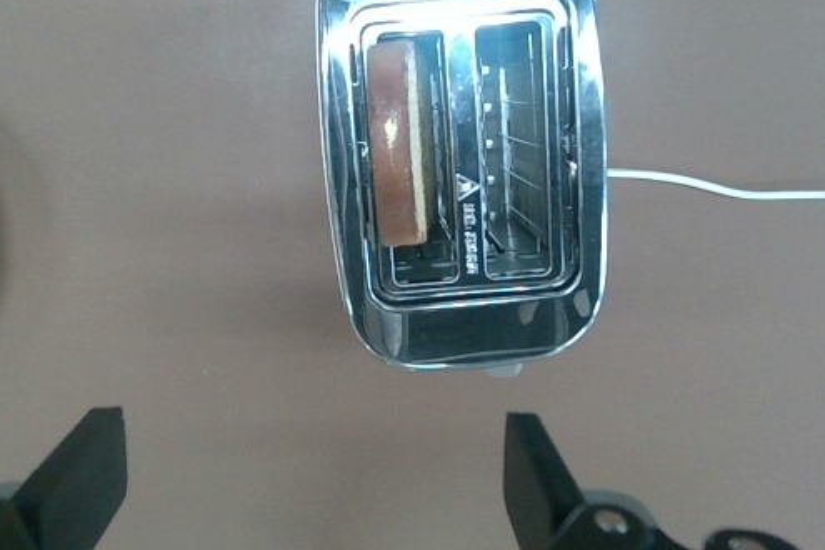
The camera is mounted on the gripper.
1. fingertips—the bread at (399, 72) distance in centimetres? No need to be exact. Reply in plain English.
The gap is 19cm.
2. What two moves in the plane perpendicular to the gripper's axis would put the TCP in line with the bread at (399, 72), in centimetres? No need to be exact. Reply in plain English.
The gripper should go 3cm right and 10cm up.
